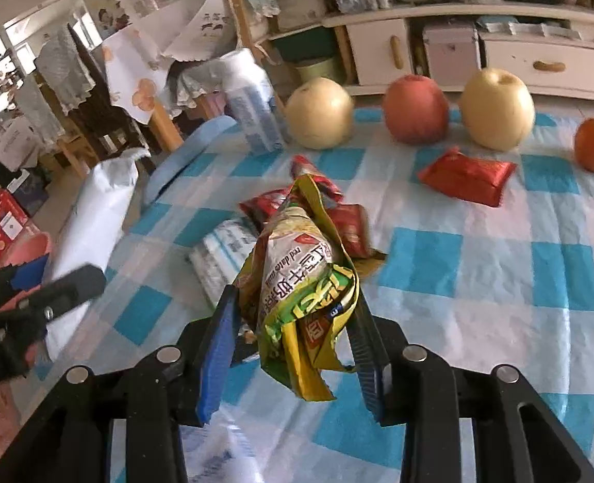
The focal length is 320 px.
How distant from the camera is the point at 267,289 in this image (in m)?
0.104

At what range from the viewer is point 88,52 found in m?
0.913

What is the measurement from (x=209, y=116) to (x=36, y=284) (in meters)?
1.590

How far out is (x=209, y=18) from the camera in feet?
3.259

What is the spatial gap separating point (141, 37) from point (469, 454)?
4.617ft

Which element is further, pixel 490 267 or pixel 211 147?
pixel 211 147

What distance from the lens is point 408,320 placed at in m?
0.190

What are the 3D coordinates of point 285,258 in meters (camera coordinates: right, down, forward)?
(-0.004, 0.006, 0.106)

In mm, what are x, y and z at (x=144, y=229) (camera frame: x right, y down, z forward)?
(-192, -12, 368)

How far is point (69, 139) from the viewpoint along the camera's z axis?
145.4cm

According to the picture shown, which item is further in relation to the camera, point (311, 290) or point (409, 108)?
point (409, 108)

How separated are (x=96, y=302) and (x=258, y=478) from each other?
0.271 metres

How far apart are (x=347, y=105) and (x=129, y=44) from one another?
1.184 m

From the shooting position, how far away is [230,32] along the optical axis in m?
1.120

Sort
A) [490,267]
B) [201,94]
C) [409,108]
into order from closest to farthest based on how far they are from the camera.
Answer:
[490,267] < [409,108] < [201,94]

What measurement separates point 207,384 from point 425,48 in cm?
128.2

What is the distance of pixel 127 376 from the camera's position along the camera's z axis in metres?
0.071

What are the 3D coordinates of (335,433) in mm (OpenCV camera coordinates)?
(22, 110, 157)

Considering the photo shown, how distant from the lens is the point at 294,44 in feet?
4.172

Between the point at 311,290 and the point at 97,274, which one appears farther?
the point at 97,274

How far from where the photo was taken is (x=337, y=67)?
4.241 feet

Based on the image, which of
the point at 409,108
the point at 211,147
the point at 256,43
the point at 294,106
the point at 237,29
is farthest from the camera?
the point at 256,43

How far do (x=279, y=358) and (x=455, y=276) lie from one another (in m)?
0.147
